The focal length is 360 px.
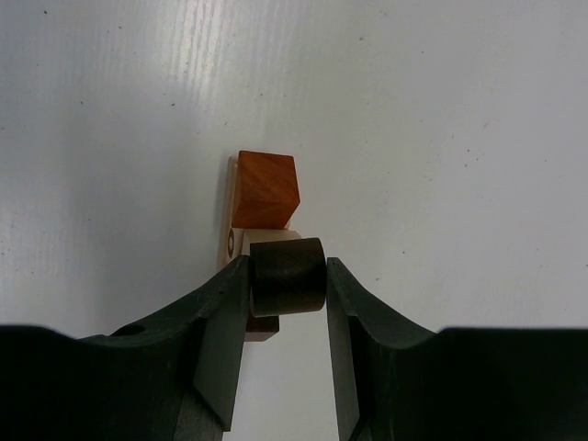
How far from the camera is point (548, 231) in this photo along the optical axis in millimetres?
345

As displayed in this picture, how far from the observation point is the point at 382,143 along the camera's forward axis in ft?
0.843

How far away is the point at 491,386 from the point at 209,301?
0.075 m

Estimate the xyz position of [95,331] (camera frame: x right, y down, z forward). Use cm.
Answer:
(-13.2, 7.2, 22.7)

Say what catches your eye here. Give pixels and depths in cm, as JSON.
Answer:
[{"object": "tower", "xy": [265, 190], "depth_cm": 17.5}, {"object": "worktop", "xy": [459, 138], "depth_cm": 27.8}]

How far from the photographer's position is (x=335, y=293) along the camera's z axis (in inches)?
4.14

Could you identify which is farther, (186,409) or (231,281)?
(231,281)

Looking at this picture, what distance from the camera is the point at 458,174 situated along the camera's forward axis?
288 millimetres

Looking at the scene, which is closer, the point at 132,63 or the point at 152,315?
the point at 152,315

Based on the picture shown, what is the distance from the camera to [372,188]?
26.5 cm

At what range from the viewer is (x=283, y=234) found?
0.187m

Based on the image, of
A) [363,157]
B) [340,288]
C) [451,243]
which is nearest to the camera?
[340,288]

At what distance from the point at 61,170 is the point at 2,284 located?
74mm

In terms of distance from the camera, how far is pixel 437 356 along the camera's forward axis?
0.036 m

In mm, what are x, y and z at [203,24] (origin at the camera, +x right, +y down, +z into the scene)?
(-55, -107, 198)

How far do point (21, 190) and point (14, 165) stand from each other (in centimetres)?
1.3

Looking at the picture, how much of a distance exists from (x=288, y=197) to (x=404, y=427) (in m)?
0.137

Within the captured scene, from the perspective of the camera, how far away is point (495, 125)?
28.6cm
